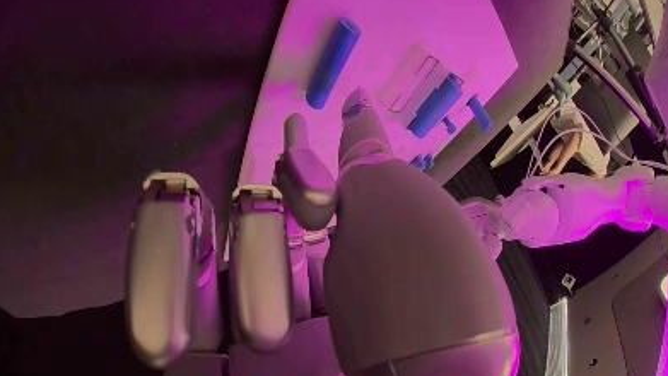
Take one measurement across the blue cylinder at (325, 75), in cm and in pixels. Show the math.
True span ≈ 4.7 cm
Edge pixels: (311, 104), (351, 23)
Span in the image = sqrt((351 - 311)^2 + (104 - 23)^2) = 90 px
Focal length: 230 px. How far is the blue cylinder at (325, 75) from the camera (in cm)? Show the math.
Distance = focal length * true span / span in the image = 230 * 4.7 / 90 = 12.0 cm
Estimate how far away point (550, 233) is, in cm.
32.8
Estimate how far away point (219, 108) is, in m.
0.13
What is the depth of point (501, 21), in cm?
19.2
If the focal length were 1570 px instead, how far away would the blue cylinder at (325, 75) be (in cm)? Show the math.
Distance = focal length * true span / span in the image = 1570 * 4.7 / 90 = 82.0 cm
